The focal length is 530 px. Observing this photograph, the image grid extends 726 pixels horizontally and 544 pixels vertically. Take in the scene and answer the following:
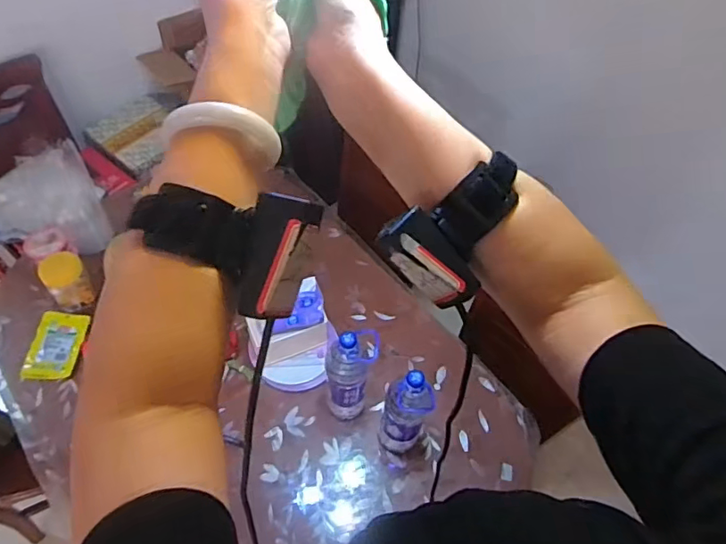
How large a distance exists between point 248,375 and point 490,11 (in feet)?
4.671

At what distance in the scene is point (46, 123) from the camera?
156.9 cm

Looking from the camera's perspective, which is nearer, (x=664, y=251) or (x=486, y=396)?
(x=486, y=396)

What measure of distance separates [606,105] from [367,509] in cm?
146.1

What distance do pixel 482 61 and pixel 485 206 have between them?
1.777 meters

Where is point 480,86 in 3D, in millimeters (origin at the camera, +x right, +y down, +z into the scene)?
(443, -699, 1993)

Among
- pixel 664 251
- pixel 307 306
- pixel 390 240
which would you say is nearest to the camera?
pixel 390 240

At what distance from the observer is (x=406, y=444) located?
1142mm

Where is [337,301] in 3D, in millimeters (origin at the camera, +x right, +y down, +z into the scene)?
(-63, 74, 1303)

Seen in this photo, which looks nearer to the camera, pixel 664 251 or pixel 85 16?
pixel 85 16

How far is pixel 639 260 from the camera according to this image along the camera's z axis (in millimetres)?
1848

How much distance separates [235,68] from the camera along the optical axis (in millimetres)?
302

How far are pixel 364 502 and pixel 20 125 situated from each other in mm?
1418

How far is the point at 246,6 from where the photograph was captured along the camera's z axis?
30.2 cm

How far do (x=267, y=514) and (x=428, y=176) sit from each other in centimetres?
92.9

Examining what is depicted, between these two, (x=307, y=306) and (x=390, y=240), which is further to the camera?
(x=307, y=306)

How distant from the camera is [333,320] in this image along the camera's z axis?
1301mm

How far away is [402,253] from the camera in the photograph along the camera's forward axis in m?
0.325

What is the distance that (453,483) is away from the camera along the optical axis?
3.780ft

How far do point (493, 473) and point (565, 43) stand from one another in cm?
134.1

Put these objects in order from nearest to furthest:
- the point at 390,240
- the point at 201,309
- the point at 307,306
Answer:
the point at 201,309
the point at 390,240
the point at 307,306

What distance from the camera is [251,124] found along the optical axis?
1.001ft

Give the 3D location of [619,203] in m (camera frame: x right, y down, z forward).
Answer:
(0.863, -0.230, 1.776)
